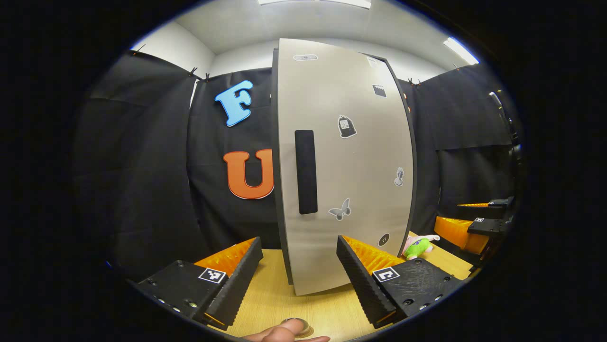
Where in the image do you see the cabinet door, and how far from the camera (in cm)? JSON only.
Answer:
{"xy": [346, 166], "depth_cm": 32.7}

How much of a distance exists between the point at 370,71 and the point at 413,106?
0.839 metres

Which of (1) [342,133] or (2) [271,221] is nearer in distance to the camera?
(1) [342,133]

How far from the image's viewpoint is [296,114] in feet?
1.024

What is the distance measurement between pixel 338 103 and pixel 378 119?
11.4 cm

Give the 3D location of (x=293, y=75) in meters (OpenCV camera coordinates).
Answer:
(-0.021, -0.271, 0.306)

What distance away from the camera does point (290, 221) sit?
326 mm

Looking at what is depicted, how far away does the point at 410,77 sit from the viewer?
2.637ft

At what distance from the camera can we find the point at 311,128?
1.036 ft

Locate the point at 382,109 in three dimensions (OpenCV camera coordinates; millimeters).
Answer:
(211, -187, 328)

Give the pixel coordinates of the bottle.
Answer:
(308, 328)

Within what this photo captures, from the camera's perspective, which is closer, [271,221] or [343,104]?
[343,104]

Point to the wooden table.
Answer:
(275, 304)

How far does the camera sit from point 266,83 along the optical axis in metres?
0.778

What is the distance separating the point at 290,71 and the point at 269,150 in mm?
518

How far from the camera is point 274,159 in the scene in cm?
32.0

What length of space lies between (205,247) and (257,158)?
28.97 inches

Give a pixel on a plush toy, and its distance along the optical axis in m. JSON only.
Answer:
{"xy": [418, 245], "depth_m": 0.457}

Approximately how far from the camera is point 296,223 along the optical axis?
0.327m

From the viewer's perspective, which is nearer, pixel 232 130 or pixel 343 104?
pixel 343 104

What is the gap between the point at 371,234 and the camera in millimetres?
346
